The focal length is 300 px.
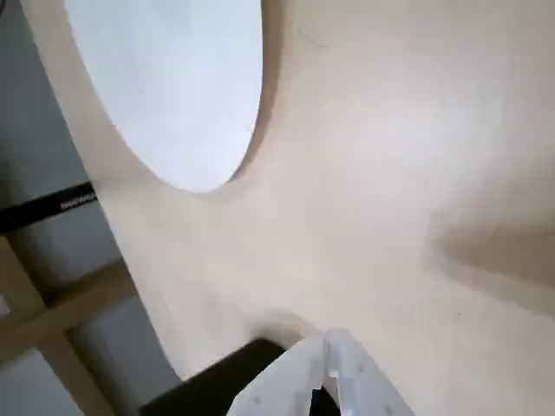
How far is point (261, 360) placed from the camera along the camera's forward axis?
7.82 inches

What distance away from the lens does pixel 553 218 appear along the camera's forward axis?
8.8 centimetres

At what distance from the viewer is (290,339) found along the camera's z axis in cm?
19.6
